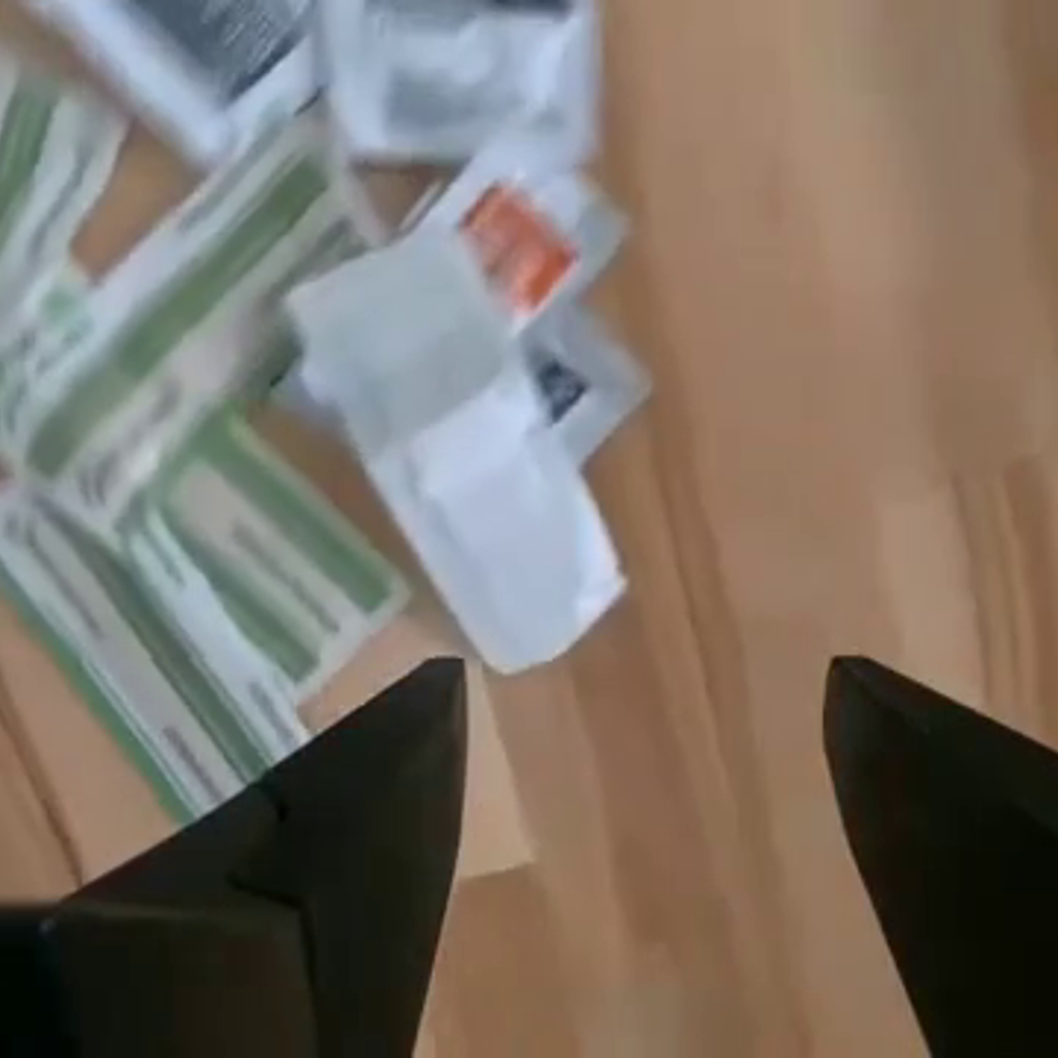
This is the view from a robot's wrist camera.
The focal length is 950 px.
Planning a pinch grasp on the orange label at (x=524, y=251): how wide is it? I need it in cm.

2.1 centimeters

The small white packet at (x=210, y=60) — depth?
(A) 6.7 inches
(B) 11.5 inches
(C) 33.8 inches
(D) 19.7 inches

A

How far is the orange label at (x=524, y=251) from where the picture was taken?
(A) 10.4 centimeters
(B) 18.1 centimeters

B

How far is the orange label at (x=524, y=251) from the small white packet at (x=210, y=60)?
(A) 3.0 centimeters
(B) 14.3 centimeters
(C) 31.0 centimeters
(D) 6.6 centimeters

D

